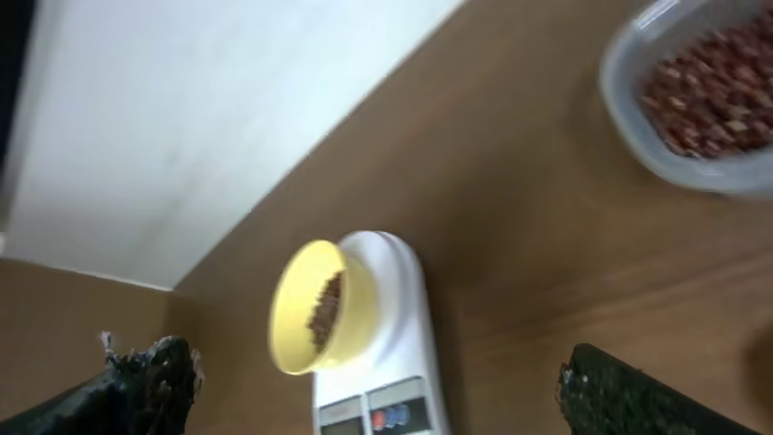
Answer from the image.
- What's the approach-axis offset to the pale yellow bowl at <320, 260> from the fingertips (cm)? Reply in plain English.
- Measured along the approach axis, the fingertips are short of the pale yellow bowl at <320, 260> by 26.6 centimeters.
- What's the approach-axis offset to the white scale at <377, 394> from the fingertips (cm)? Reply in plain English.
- Measured along the approach axis, the fingertips are short of the white scale at <377, 394> by 16.8 centimeters.
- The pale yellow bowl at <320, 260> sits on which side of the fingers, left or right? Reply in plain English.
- To grasp the pale yellow bowl at <320, 260>, the jaws have to slide left.
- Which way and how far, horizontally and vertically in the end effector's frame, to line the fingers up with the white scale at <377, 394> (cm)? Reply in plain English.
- In gripper coordinates, pointing the fingers straight at the white scale at <377, 394> calls for a shift of 0.6 centimeters to the left and 20.5 centimeters down.
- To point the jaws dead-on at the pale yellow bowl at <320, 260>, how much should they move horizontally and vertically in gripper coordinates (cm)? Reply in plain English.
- To center the pale yellow bowl at <320, 260> on the tool axis, the gripper moves 6.4 centimeters to the left and 13.1 centimeters down.
